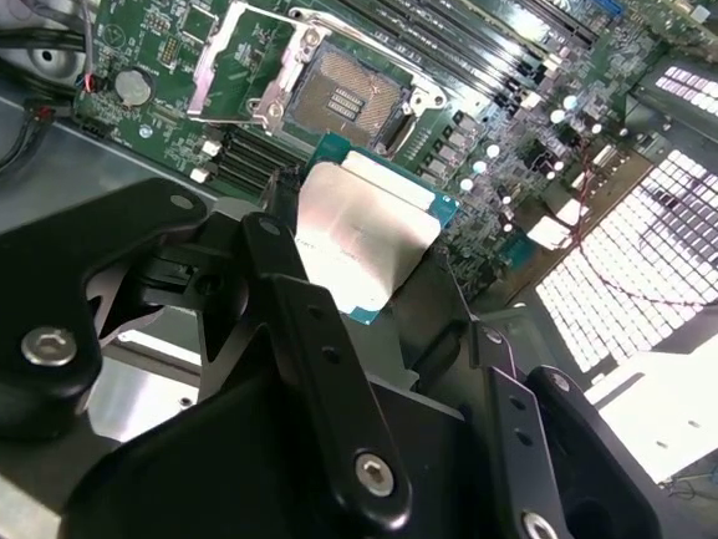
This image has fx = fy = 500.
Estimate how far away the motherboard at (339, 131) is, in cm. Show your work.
Actual size ≈ 31.6 cm
Endpoints: (102, 131), (625, 131)
Size in pixels = 625 − 102 = 523 px
Depth = focal length × actual size ÷ size in pixels = 500 × 31.6 ÷ 523 = 30.2 cm
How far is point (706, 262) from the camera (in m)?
0.226
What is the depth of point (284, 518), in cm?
6.1
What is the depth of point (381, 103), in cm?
29.0
